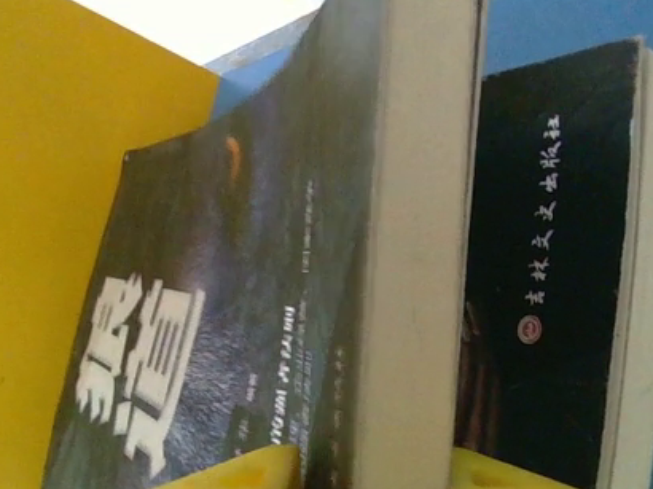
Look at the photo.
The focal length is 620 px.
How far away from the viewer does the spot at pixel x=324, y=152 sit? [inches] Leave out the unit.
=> 3.7
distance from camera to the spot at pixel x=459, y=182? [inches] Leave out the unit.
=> 3.0
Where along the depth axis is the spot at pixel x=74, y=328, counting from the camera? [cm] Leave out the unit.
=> 25.1
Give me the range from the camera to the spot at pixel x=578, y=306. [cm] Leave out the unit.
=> 10.1
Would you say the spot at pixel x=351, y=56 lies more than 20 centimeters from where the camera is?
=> no
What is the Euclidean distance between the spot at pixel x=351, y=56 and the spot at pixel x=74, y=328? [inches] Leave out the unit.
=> 8.0
